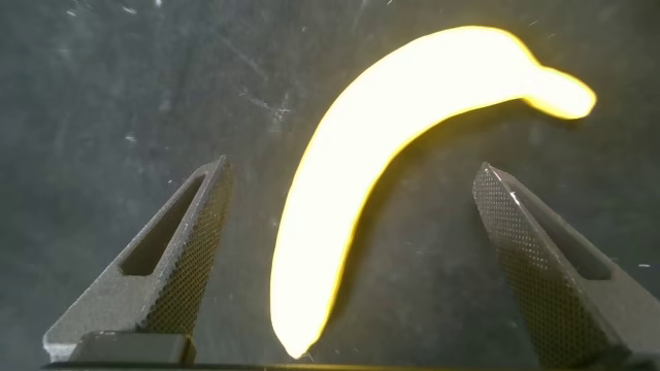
The banana at pixel (351,206) sits 15.0 cm from the camera.
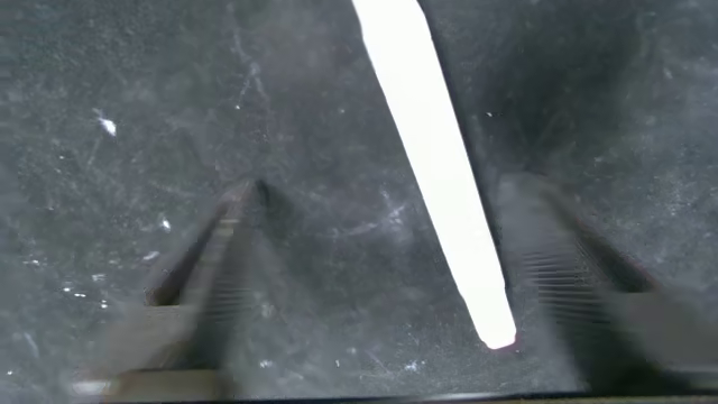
The slim white pink-tipped stick at pixel (438,167) sits 11.6 cm from the camera.
